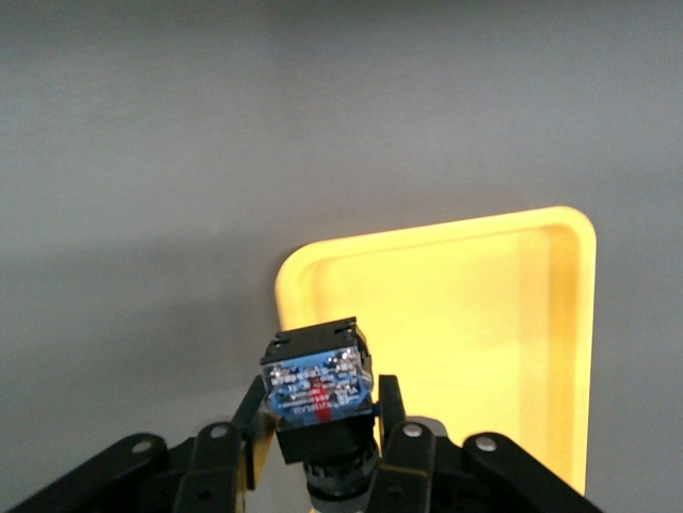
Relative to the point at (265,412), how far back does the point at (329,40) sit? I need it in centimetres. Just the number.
17
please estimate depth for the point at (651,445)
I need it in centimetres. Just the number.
44
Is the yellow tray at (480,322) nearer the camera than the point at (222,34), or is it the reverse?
point at (222,34)
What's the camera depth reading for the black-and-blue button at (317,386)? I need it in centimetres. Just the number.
13
